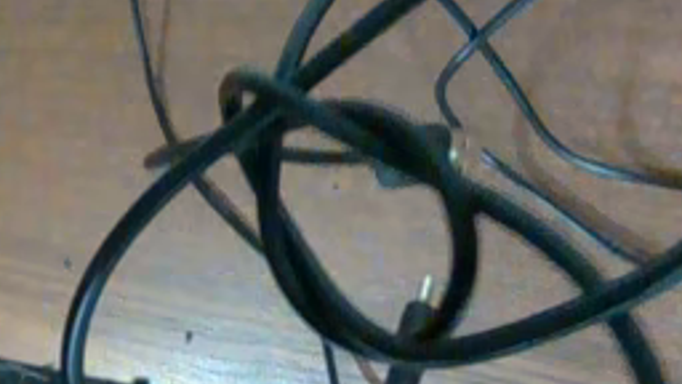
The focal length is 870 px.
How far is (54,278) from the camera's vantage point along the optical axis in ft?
1.461

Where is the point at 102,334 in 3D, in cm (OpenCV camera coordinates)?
(-12.2, 7.3, 42.9)

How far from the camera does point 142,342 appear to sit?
0.415 metres

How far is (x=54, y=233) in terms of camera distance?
0.444 meters

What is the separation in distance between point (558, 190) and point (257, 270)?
0.131 meters

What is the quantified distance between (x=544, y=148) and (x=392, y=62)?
6.6 cm

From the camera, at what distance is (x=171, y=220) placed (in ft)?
1.324

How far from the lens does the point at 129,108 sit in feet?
1.357

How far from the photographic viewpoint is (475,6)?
32.8 cm

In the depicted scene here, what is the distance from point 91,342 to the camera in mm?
433

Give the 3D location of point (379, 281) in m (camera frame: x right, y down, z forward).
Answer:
(0.013, 0.035, 0.350)

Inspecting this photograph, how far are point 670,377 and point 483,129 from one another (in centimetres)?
10.1

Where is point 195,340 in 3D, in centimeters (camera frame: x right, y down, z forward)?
(-6.8, 6.9, 39.9)

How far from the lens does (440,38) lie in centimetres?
33.5

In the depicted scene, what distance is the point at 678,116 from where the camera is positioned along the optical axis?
0.298m

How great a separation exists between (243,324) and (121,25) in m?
0.158
